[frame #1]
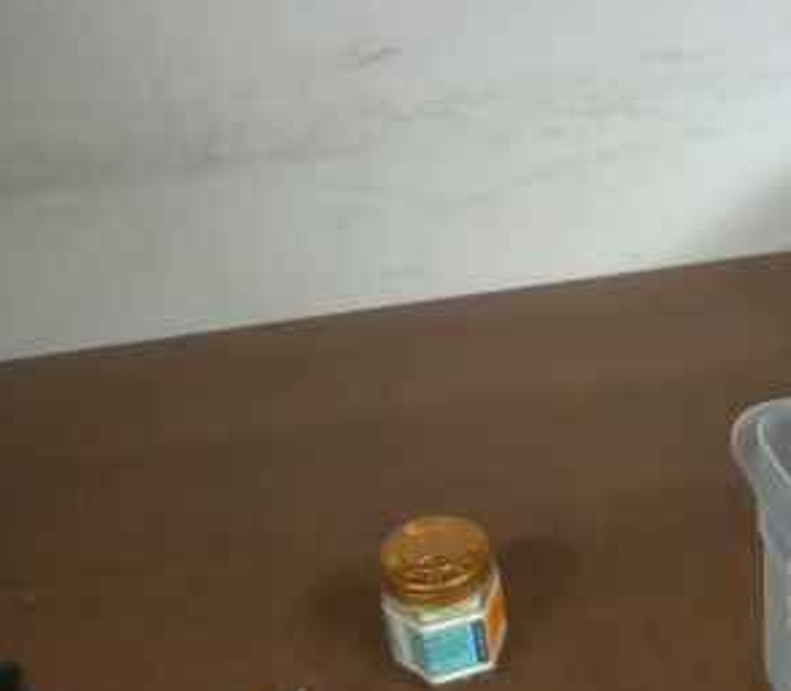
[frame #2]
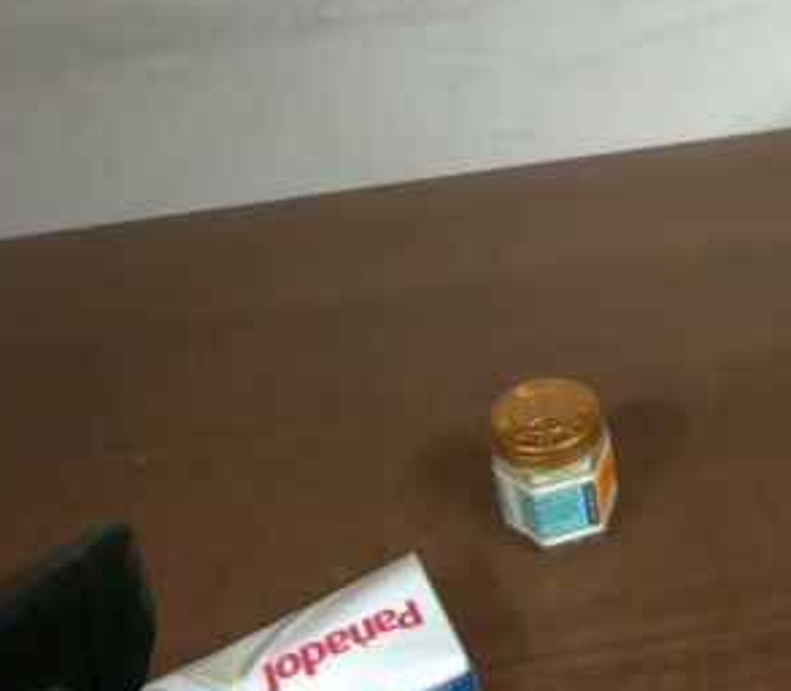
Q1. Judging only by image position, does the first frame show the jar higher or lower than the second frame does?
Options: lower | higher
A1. lower

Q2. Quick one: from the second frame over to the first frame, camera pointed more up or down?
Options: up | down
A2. up

